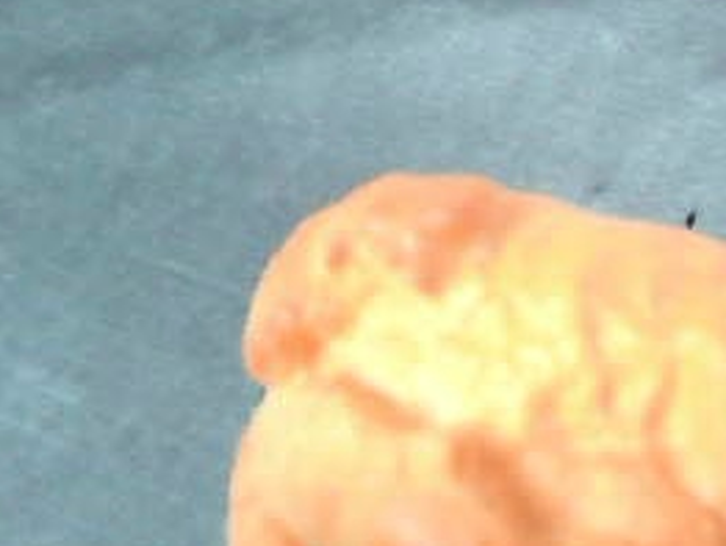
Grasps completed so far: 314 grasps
[request] the depth at the spot at (200, 65)?
[reply] about 34.7 cm
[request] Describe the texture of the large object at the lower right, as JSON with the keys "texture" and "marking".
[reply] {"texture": "lumpy", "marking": "darker orange patches"}
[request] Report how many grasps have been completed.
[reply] 314 grasps
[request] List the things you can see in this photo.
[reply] A lumpy orange-yellow object that looks like bread rests on a blue-grey surface with a small dark speck on it.
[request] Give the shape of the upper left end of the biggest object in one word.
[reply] Rounded
[request] Would you say the bread at (533, 472) or the spot at (674, 151) is farther from the camera?
[reply] the spot at (674, 151)
